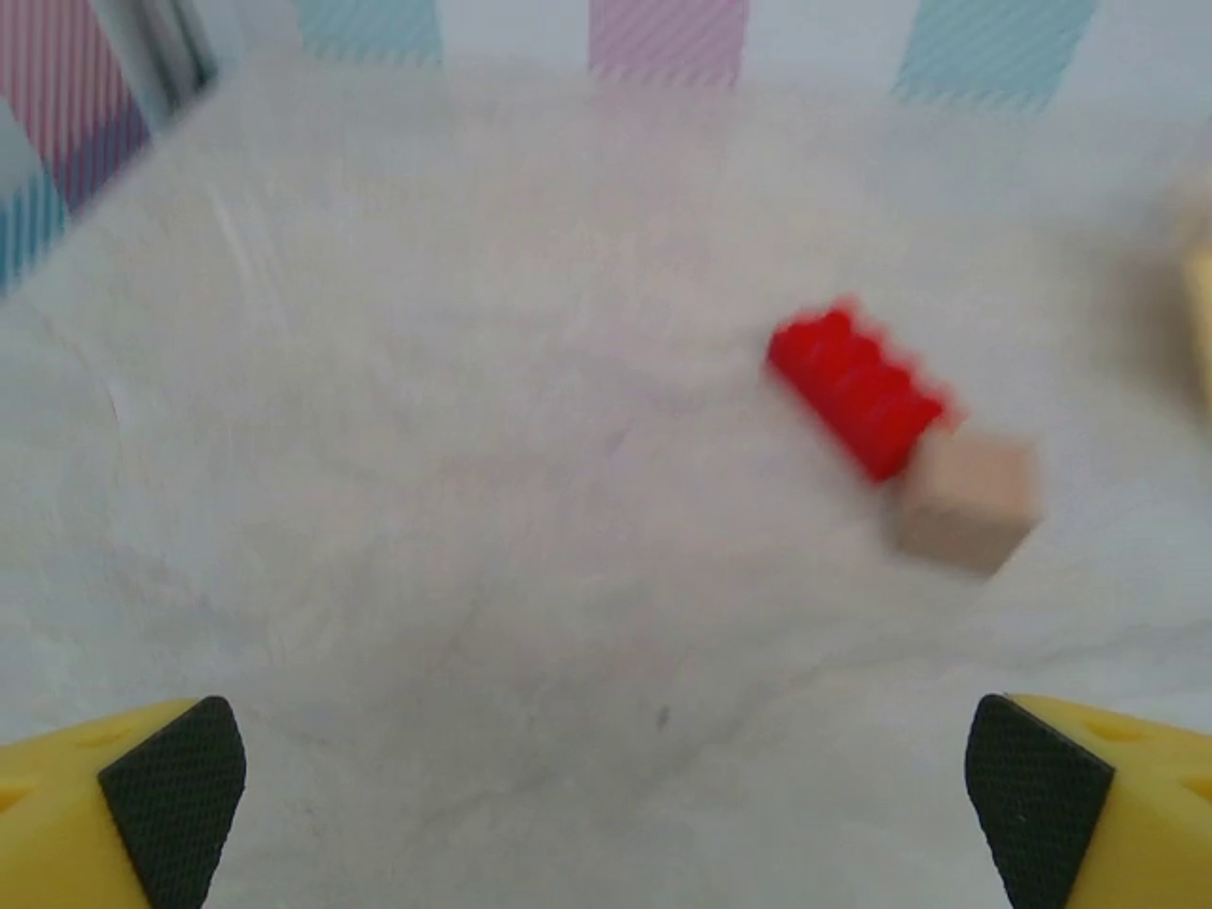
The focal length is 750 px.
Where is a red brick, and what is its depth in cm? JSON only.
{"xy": [856, 389], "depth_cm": 24.2}
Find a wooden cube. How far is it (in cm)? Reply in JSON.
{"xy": [966, 502], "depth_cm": 20.3}
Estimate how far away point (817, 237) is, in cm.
33.3
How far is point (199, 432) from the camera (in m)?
0.254
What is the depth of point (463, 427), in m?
0.258
